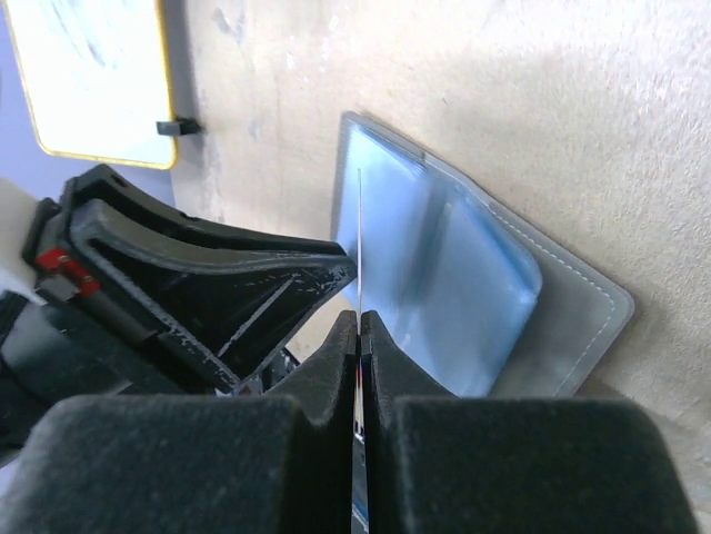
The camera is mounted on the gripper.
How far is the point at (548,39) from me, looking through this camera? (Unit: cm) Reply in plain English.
Its depth is about 13.2 centimetres.

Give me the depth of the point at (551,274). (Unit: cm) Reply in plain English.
Roughly 14.8 centimetres from the viewpoint.

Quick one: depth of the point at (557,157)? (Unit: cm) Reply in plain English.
13.8 centimetres or so.

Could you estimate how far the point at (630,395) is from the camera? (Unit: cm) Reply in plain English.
13.4 centimetres.

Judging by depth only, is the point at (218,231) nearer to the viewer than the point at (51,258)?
no

